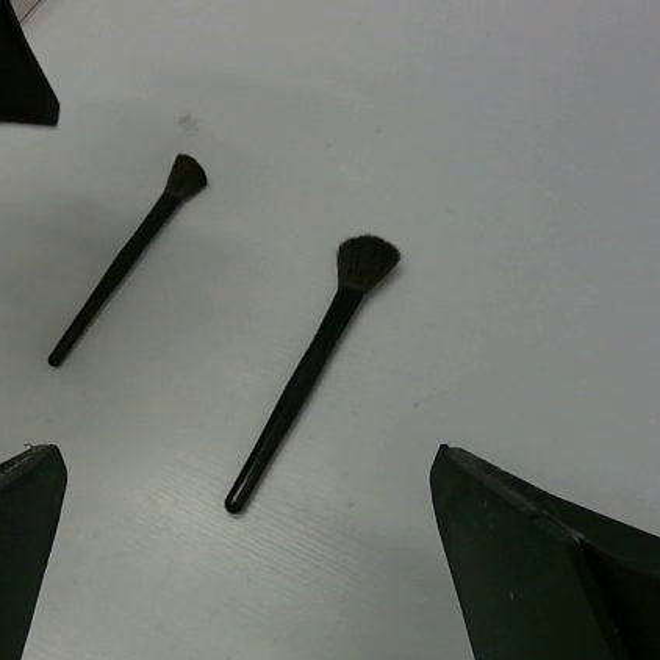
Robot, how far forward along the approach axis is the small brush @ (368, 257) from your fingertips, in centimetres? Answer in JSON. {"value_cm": 22.0}
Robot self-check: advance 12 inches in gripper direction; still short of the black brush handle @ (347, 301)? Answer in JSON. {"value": false}
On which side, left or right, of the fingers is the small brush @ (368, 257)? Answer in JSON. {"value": "right"}
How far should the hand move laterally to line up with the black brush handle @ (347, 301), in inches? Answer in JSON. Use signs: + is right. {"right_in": 2.4}
